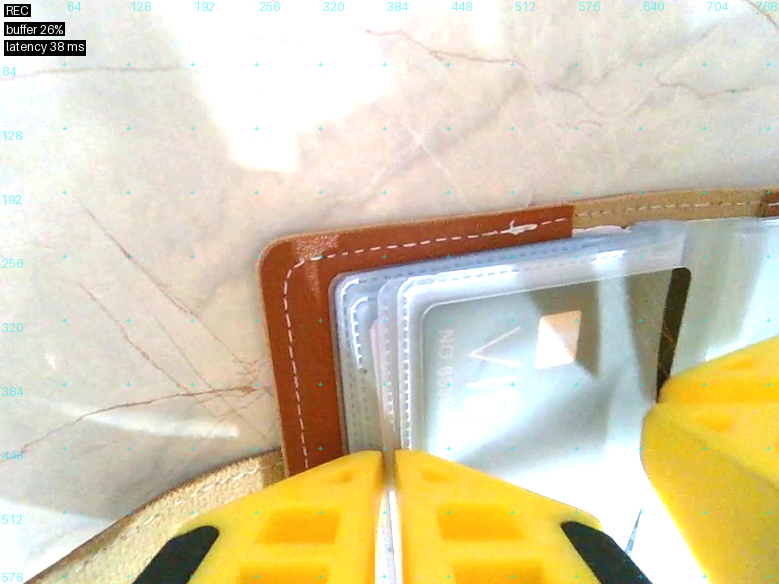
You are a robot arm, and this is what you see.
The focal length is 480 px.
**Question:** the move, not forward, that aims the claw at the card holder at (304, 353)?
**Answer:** To aim the arm at the card holder at (304, 353), jog it 1.4 cm to the left and 2.8 cm up.

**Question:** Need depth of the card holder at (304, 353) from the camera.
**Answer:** Looking through the camera, the card holder at (304, 353) is about 8.0 cm away.

